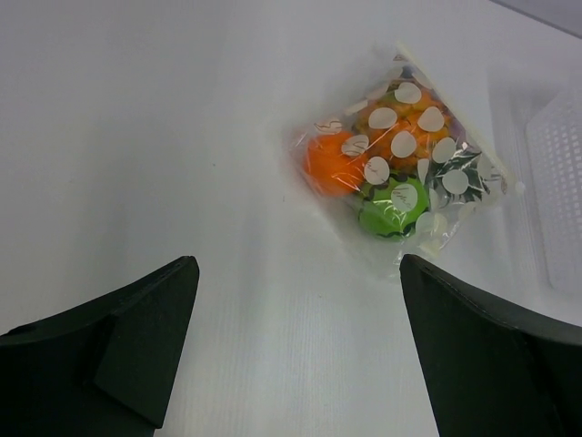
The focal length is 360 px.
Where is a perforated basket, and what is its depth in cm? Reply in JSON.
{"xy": [555, 131], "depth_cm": 51.0}
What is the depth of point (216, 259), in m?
0.366
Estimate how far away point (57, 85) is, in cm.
34.7
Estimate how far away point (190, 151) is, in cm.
38.1
